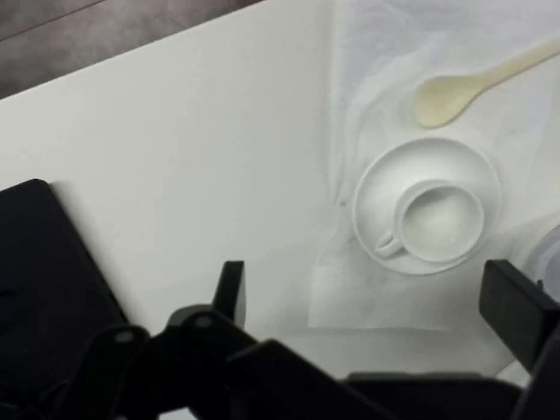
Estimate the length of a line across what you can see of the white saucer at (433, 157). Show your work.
True size ≈ 11.8 cm
Endpoints: (354, 230), (498, 182)
Size in the image = sqrt((498 - 354)^2 + (230 - 182)^2) = 152 px
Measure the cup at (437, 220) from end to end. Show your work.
True size ≈ 6.4 cm
Endpoints: (393, 216), (483, 225)
Size in the image = sqrt((483 - 393)^2 + (225 - 216)^2) = 90 px
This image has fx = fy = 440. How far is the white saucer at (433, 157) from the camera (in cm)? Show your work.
Distance from the camera = focal length * true size / size in the image = 440 * 11.8 / 152 = 34.2 cm
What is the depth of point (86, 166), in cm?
36.8
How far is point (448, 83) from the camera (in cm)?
33.4
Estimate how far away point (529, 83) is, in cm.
33.8
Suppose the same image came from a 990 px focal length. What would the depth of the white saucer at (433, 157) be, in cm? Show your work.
Distance from the camera = focal length * true size / size in the image = 990 * 11.8 / 152 = 76.9 cm
